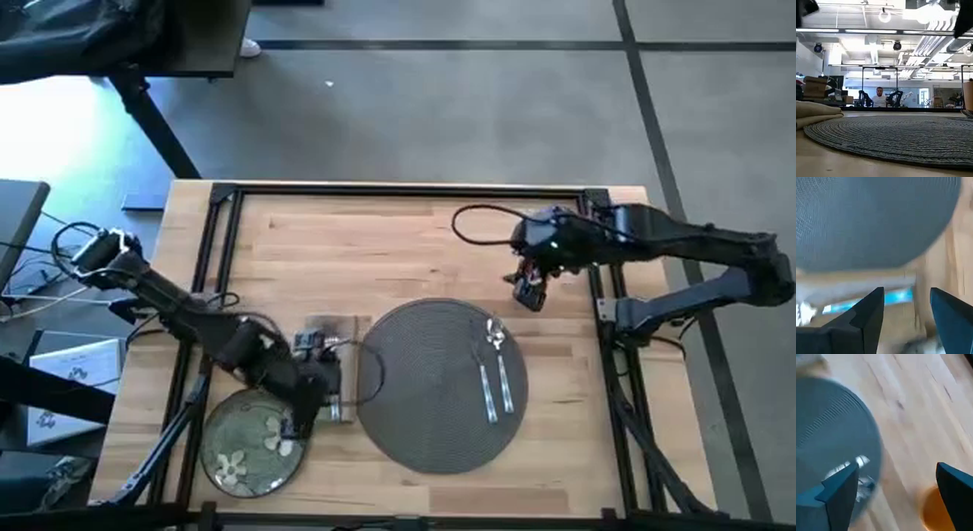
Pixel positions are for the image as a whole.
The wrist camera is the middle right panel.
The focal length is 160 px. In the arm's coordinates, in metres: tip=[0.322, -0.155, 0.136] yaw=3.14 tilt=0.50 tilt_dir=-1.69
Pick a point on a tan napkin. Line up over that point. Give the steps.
Tan napkin: pixel (832, 299)
Where the gripper would land: (894, 292)
Error right in the image ≈ -0.092 m
Error up in the image ≈ -0.010 m
Image right, in the arm's axes = (cos(yaw), sin(yaw)) = (cos(3.14), sin(3.14)) = (-1.000, 0.002)
Image up, in the arm's axes = (-sin(yaw), cos(yaw)) = (-0.002, -1.000)
Move = error right * image right + error up * image up = -0.092 * (-1.000, 0.002) + (-0.010) * (-0.002, -1.000) = (0.092, 0.010) m
Target = tip + move = (0.322, -0.155) + (0.092, 0.010) = (0.414, -0.145) m
Distance to move = sqrt(0.092^2 + 0.010^2) = 0.093 m
Lined up to begin with (within 0.02 m)? 0.093 >= 0.02, so no
